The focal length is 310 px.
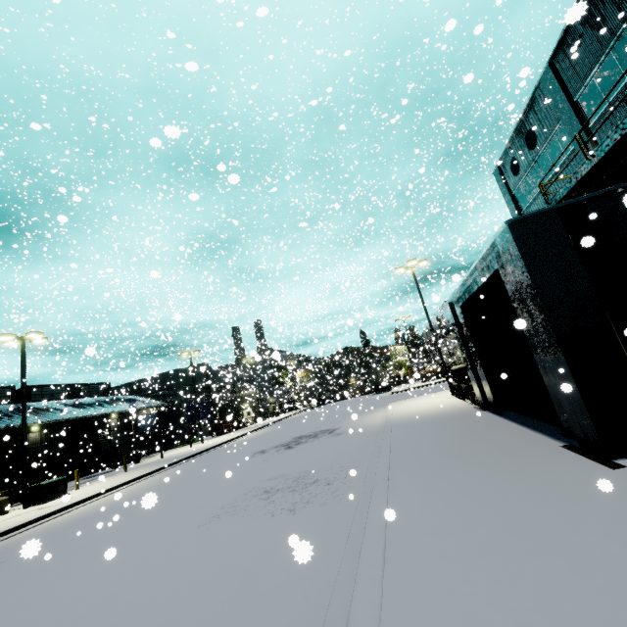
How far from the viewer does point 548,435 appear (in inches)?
310

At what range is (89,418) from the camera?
1499 inches

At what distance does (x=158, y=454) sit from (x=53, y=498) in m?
18.7

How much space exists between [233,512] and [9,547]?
9111mm

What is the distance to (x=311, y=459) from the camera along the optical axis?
1316 cm

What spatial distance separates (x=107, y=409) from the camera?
35312mm

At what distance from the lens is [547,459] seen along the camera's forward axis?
632 centimetres

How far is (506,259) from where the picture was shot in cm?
736

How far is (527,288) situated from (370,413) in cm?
1999

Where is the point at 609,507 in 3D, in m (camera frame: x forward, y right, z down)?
(4.20, 3.97, 2.60)

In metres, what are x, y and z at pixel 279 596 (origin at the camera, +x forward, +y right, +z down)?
(4.48, -0.48, 4.04)

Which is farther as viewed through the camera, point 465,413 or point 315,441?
point 315,441

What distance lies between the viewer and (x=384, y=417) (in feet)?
65.6

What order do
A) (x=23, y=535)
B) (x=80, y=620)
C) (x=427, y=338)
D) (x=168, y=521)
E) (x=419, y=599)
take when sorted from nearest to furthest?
(x=419, y=599) < (x=80, y=620) < (x=168, y=521) < (x=23, y=535) < (x=427, y=338)

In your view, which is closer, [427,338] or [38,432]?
[38,432]

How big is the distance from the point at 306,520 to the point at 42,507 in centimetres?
1739

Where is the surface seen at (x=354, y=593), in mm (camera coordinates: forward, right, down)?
(3686, 478, 3288)

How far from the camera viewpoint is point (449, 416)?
1377 cm

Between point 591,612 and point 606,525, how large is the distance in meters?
1.62

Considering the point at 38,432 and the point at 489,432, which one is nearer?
the point at 489,432

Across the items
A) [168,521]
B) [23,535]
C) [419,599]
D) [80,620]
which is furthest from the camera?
[23,535]

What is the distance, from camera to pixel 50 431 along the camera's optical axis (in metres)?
33.5

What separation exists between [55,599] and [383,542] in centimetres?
663
